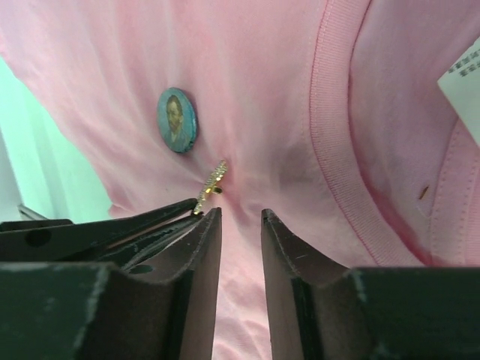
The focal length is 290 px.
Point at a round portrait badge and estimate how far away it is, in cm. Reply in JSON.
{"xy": [175, 112], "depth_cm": 19.3}
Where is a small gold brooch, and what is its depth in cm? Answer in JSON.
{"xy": [211, 187], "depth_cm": 18.6}
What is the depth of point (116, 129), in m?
0.259
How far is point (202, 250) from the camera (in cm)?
9.2
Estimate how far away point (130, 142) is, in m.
0.250
